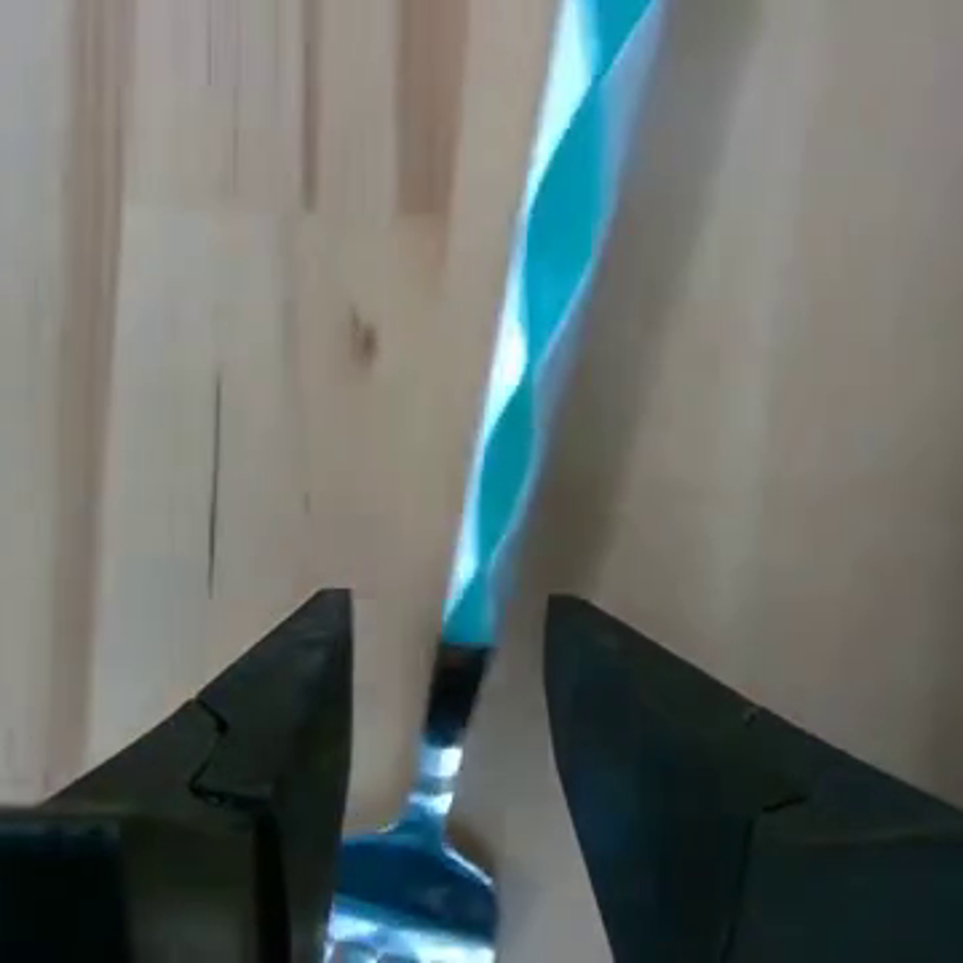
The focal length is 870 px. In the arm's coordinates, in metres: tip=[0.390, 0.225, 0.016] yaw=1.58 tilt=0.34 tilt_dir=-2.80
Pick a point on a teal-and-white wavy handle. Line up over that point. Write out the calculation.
Teal-and-white wavy handle: at (581, 175)
Where the gripper would land: (464, 641)
Error right in the image ≈ 0.014 m
Error up in the image ≈ 0.056 m
Image right, in the arm's axes = (cos(yaw), sin(yaw)) = (cos(1.58), sin(1.58)) = (-0.009, 1.000)
Image up, in the arm's axes = (-sin(yaw), cos(yaw)) = (-1.000, -0.009)
Move = error right · image right + error up · image up = 0.014 · (-0.009, 1.000) + 0.056 · (-1.000, -0.009) = (-0.056, 0.013) m
New position = tip + move = (0.390, 0.225) + (-0.056, 0.013) = (0.334, 0.238) m
Length of the move = √((-0.056)² + 0.013²) = 0.057 m
Already lined up (within 0.02 m)? 0.057 ≥ 0.02, so no
